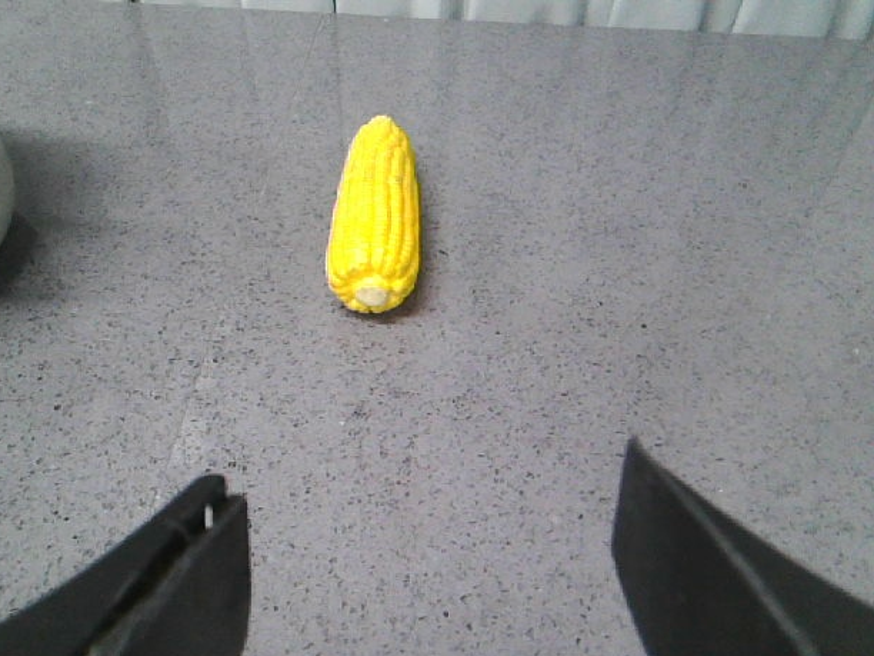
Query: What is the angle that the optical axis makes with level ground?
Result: ~45°.
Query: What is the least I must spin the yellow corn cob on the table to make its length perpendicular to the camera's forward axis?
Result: ~89°.
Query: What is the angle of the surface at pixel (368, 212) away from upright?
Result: ~86°.
